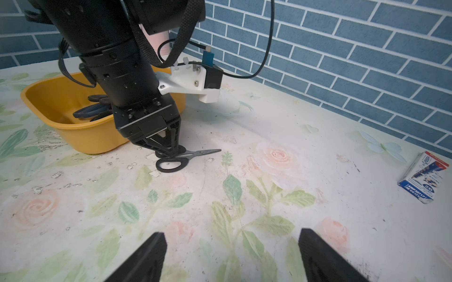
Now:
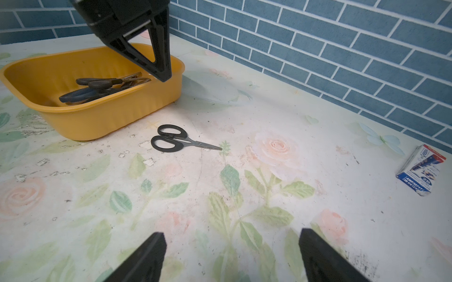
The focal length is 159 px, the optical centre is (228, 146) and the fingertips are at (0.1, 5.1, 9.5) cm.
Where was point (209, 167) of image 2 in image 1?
[212, 178]
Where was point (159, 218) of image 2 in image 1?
[165, 227]
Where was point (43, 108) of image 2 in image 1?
[58, 125]
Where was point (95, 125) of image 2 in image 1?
[105, 139]
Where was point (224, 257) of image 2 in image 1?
[227, 266]
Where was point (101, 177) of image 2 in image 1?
[110, 189]
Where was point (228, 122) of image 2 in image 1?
[230, 133]
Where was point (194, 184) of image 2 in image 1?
[198, 194]
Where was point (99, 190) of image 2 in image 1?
[108, 200]
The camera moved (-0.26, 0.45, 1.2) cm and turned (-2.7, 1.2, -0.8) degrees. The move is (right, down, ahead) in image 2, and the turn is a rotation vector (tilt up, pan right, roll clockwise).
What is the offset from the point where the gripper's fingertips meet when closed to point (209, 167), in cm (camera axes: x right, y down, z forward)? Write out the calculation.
Same point in image 1: (212, 178)
Lens distortion: small
Corrected for the turn = (212, 178) rotated by (2.7, -1.2, 0.8) degrees = (208, 170)
Disparity in y = 170 − 167 = 3 px, too small to triangulate
Depth by eye ≈ 25.9 cm
Right of the camera ≈ -3.0 cm
Down from the camera ≈ 3.3 cm
Offset = (right, down, depth) − fingertips = (-3.0, 3.3, 25.9) − (0.1, 5.1, 9.5) = (-3.1, -1.8, 16.4) cm
Between the fingers? no
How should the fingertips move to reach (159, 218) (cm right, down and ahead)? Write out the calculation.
Same point in image 1: (165, 227)
Lens distortion: small
Corrected for the turn = (165, 227) rotated by (2.7, -1.2, 0.8) degrees = (162, 218)
Disparity in x = 162 − 159 = 3 px, too small to triangulate
Depth by eye ≈ 19.5 cm
Right of the camera ≈ -8.4 cm
Down from the camera ≈ 8.3 cm
Offset = (right, down, depth) − fingertips = (-8.4, 8.3, 19.5) − (0.1, 5.1, 9.5) = (-8.5, 3.2, 10.0) cm
Between the fingers? no
